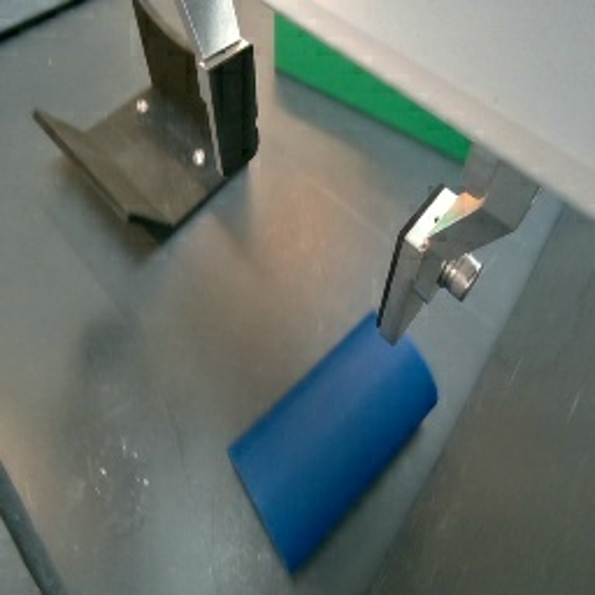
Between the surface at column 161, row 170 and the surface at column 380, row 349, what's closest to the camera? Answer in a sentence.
The nearer to the camera, of the surface at column 161, row 170 and the surface at column 380, row 349, is the surface at column 380, row 349.
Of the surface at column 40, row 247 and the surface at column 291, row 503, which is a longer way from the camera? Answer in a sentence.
When the surface at column 40, row 247 and the surface at column 291, row 503 are compared by camera distance, the farther is the surface at column 40, row 247.
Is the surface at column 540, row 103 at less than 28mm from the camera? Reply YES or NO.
NO
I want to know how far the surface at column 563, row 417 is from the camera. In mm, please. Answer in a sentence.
From the lens, the surface at column 563, row 417 is about 164mm away.
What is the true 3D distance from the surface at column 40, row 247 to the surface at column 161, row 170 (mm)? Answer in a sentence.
Taking depth into account, the surface at column 40, row 247 and the surface at column 161, row 170 are 96mm apart.
